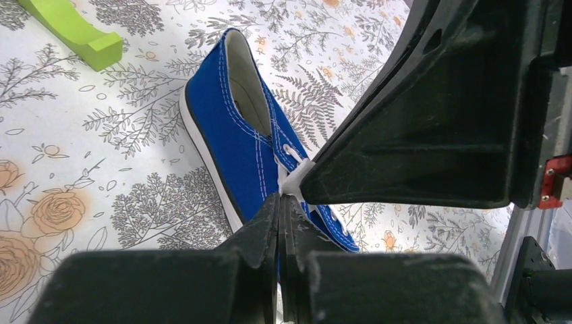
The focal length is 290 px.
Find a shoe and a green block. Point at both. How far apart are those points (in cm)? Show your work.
Shoe: pixel (257, 161), depth ≈ 21.0 cm
Green block: pixel (98, 45), depth ≈ 21.6 cm
Gap across the image ≈ 14.9 cm
Depth gap = 21.6 − 21.0 = 0.6 cm
Total distance = √(gap across the image² + depth gap²) = √(14.9² + 0.6²) = 14.9 cm
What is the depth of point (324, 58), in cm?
39.2
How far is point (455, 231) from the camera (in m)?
0.39
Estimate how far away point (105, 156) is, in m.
0.21
